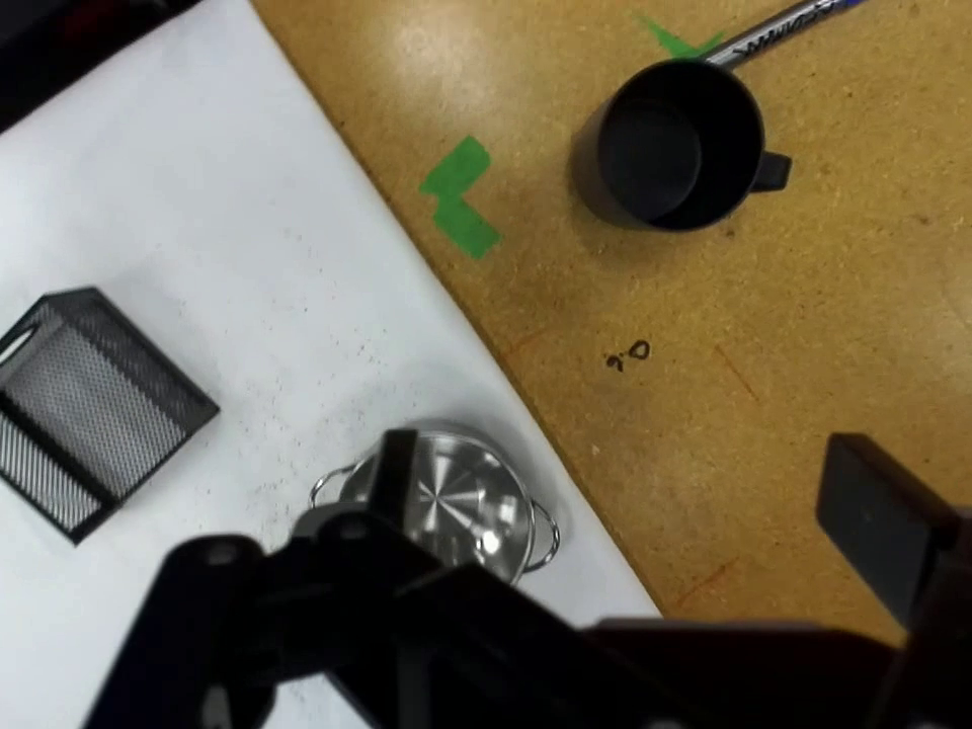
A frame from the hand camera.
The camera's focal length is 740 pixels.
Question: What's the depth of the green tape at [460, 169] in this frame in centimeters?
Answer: roughly 47.2 centimeters

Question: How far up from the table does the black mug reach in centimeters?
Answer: roughly 11.1 centimeters

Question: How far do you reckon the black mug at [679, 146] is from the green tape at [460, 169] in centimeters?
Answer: roughly 13.5 centimeters

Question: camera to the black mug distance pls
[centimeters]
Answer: roughly 44.5 centimeters

